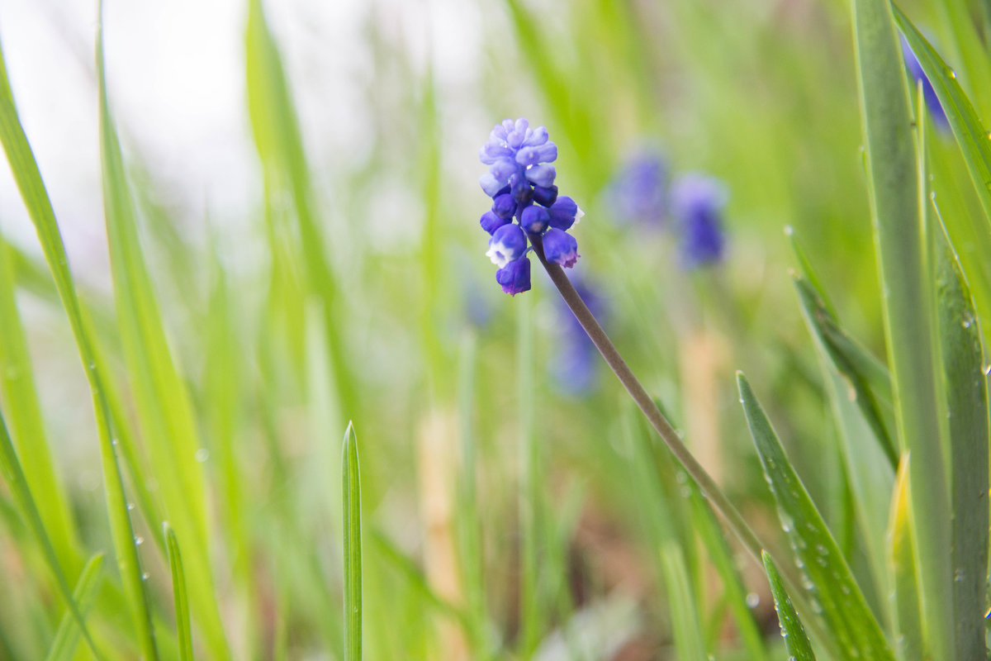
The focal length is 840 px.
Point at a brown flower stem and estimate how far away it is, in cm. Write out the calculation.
Pixel: (648, 404)
Edge pixels: (532, 235), (761, 565)
Apparent size = sqrt((761 - 532)**2 + (565 - 235)**2) = 402 px
True size ~ 7.0 cm
Depth = focal length * true size / apparent size = 840 * 7.0 / 402 = 14.6 cm
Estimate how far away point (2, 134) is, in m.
0.168
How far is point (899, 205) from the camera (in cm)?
13.6
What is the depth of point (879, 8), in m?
0.136
